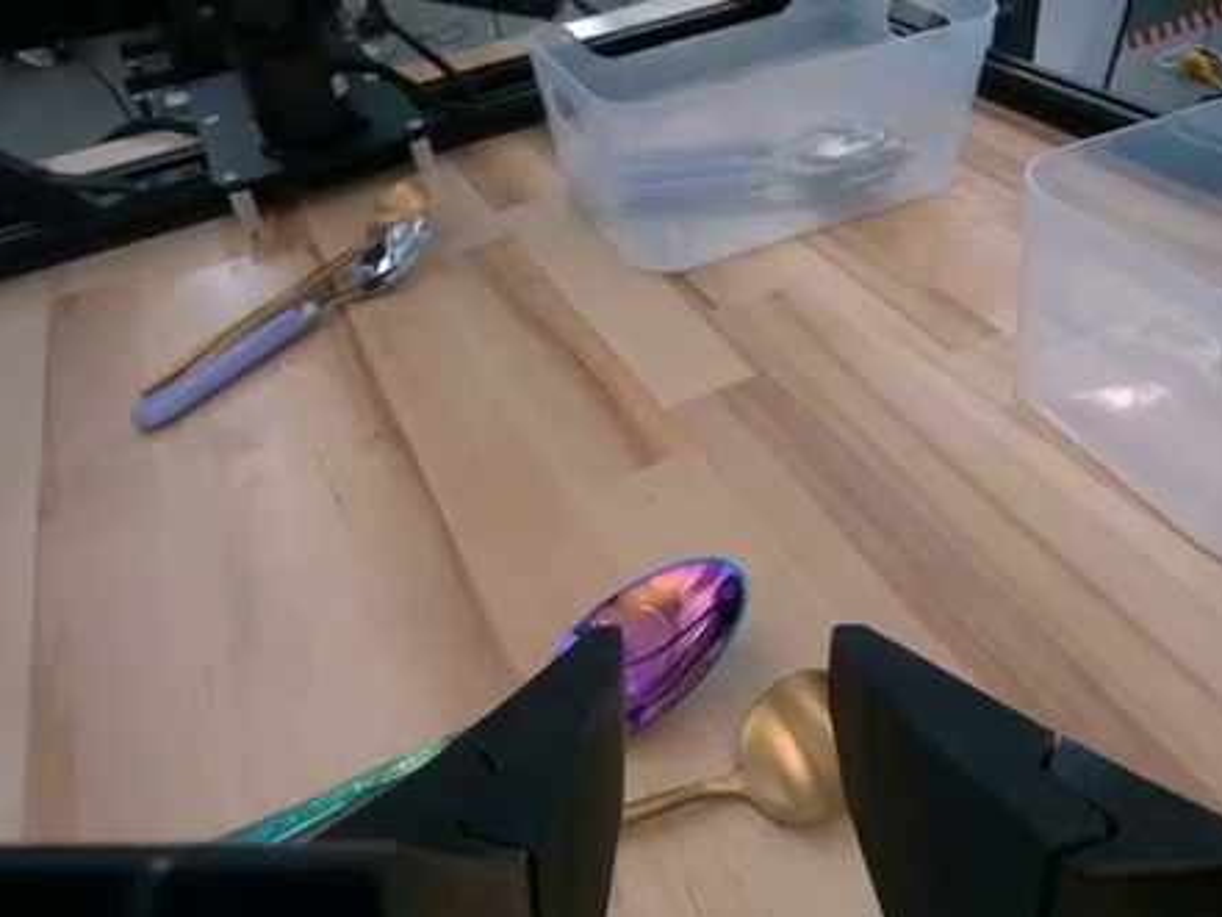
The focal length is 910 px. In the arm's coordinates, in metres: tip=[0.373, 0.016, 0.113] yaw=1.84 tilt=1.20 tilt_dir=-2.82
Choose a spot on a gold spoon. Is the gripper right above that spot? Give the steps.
Gold spoon: at (768, 768)
Where the gripper would land: below the picture
Offset right in the picture ≈ 0.003 m
Offset up in the picture ≈ 0.053 m
Picture right, in the arm's axes = (cos(yaw), sin(yaw)) = (cos(1.84), sin(1.84)) = (-0.266, 0.964)
Picture up, in the arm's axes = (-sin(yaw), cos(yaw)) = (-0.964, -0.266)
Move = offset right · picture right + offset up · picture up = 0.003 · (-0.266, 0.964) + 0.053 · (-0.964, -0.266) = (-0.052, -0.011) m
Goal = tip + move = (0.373, 0.016) + (-0.052, -0.011) = (0.321, 0.005) m
Distance to move = √((-0.052)² + (-0.011)²) = 0.053 m
Lined up (within 0.02 m)? 0.053 ≥ 0.02, so no
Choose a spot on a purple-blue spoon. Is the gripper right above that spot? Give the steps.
Purple-blue spoon: at (658, 630)
Where the gripper would land: below the picture
Offset right in the picture ≈ -0.022 m
Offset up in the picture ≈ 0.086 m
Picture right, in the arm's axes = (cos(yaw), sin(yaw)) = (cos(1.84), sin(1.84)) = (-0.266, 0.964)
Picture up, in the arm's axes = (-sin(yaw), cos(yaw)) = (-0.964, -0.266)
Move = offset right · picture right + offset up · picture up = -0.022 · (-0.266, 0.964) + 0.086 · (-0.964, -0.266) = (-0.077, -0.044) m
Goal = tip + move = (0.373, 0.016) + (-0.077, -0.044) = (0.296, -0.028) m
Distance to move = √((-0.077)² + (-0.044)²) = 0.089 m
Lined up (within 0.02 m)? 0.089 ≥ 0.02, so no
